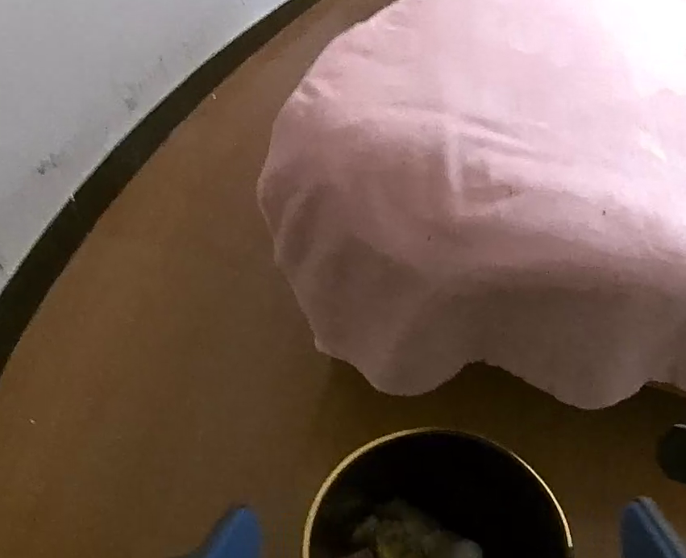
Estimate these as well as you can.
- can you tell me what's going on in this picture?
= a gripper's blue fingertips are over a round dark container on a brown floor, near something draped in pink cloth and a pale wall with dark skirting.
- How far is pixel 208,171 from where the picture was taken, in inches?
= 40.4
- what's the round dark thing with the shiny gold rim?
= it looks like an open bin with some crumpled stuff inside.
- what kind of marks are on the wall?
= faint dark smudges and scuffs
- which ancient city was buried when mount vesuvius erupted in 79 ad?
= pompeii was buried by the eruption, along with nearby towns like herculaneum.
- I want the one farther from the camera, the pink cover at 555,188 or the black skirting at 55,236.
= black skirting
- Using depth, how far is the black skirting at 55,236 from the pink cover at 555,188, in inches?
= 32.9
